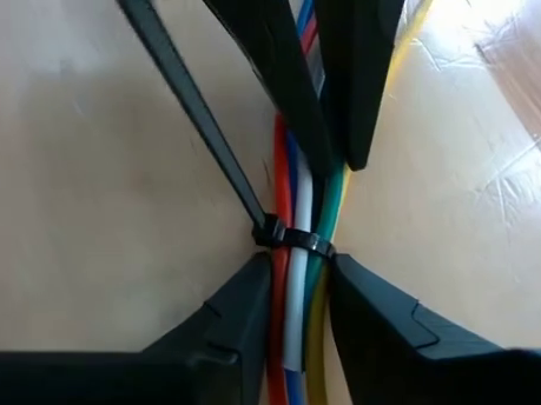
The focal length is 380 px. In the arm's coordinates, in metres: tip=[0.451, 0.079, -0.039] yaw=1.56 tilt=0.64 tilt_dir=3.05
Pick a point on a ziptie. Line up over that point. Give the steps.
Ziptie: pixel (292, 239)
Spot straight below the gripper: (310, 277)
Offset right in the picture ~ -0.006 m
Offset up in the picture ~ 0.009 m
Picture right, in the arm's axes = (cos(yaw), sin(yaw)) = (cos(1.56), sin(1.56)) = (0.011, 1.000)
Picture up, in the arm's axes = (-sin(yaw), cos(yaw)) = (-1.000, 0.011)
Move = offset right * picture right + offset up * picture up = -0.006 * (0.011, 1.000) + 0.009 * (-1.000, 0.011) = (-0.009, -0.006) m
Target = tip + move = (0.451, 0.079) + (-0.009, -0.006) = (0.442, 0.073) m
Length of the move = sqrt((-0.009)**2 + (-0.006)**2) = 0.011 m
Lined up already (within 0.02 m)? 0.011 < 0.02, so yes
